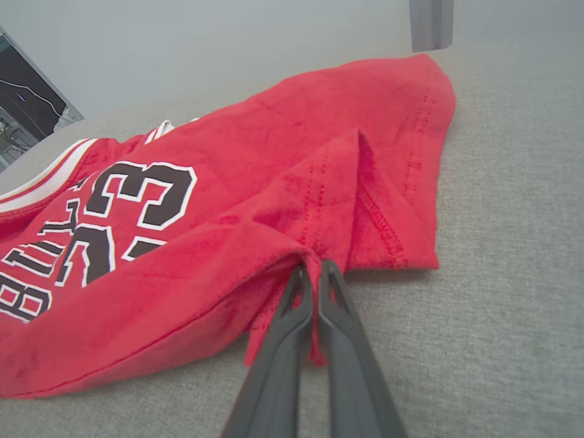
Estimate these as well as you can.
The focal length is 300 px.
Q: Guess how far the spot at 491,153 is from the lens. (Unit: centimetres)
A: 15.5
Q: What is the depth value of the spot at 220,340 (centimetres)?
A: 11.8
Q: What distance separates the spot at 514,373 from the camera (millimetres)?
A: 87
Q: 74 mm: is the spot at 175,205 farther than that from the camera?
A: Yep
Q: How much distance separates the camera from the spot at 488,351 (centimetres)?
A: 9.4
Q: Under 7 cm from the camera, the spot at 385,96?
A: Nope
